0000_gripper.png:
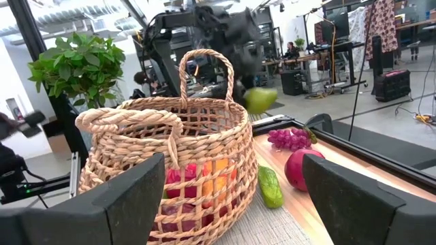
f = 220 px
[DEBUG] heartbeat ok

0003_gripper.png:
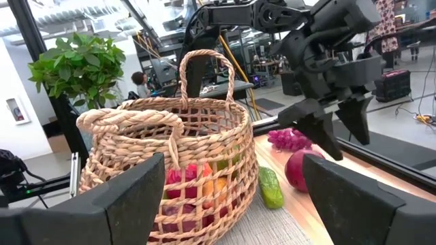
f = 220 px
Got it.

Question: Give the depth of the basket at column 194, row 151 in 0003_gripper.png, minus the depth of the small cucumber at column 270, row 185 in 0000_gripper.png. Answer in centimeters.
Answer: -15.8 centimetres.

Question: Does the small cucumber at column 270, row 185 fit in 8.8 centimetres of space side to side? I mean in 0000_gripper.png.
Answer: Yes.

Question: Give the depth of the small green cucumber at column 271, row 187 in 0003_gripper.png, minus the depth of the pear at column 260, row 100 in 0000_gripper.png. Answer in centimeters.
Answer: -15.0 centimetres.

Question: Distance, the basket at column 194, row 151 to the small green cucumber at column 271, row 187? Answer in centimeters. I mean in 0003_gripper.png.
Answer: 21.8 centimetres.

